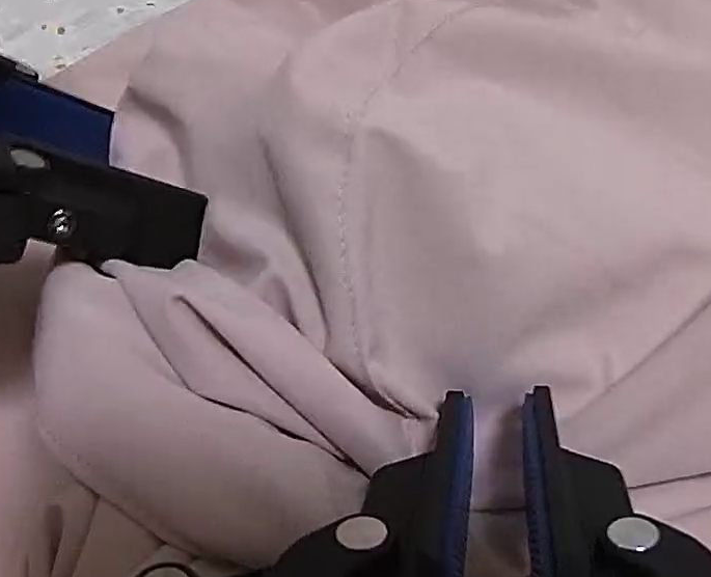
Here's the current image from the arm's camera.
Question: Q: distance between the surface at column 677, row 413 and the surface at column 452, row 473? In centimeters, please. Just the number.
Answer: 6

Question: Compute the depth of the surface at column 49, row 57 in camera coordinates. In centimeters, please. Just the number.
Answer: 29

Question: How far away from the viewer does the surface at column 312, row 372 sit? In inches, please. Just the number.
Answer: 5

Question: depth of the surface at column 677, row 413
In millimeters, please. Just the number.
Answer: 121

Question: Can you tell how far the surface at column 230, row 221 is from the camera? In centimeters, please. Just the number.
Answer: 15

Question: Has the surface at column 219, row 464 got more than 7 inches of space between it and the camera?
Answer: no

